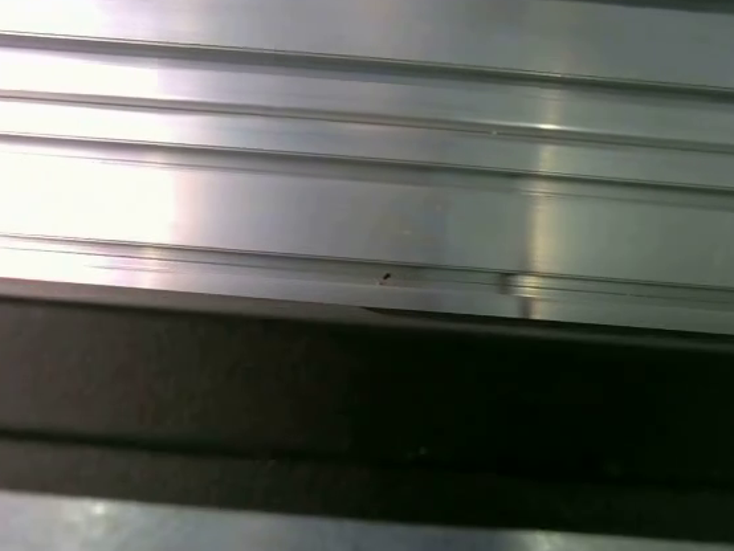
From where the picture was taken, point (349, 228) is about 21.1 cm away.
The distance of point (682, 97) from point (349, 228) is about 13.6 cm.
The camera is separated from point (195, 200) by 20.4 cm.
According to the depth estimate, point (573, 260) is 22.0 cm from the camera.
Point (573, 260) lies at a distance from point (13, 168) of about 22.8 cm.
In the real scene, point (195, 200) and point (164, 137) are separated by 2.6 cm, point to point.
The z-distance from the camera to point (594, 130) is 20.3 cm.
